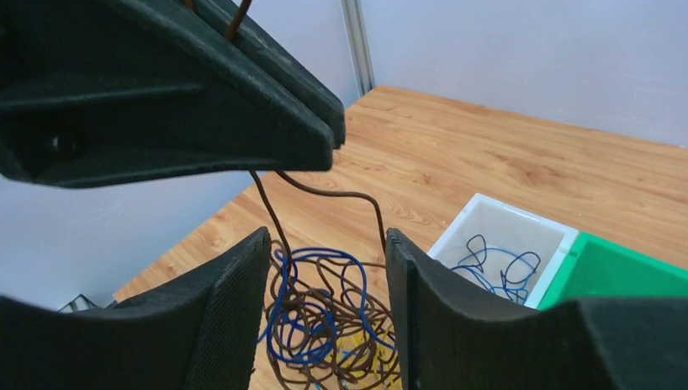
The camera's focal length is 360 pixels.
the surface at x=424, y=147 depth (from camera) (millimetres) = 675
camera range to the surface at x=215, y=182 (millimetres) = 696
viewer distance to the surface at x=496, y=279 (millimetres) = 452
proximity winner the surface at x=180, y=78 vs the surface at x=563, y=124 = surface at x=180, y=78
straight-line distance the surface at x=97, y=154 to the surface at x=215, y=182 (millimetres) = 623
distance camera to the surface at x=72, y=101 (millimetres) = 84
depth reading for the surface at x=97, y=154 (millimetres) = 99
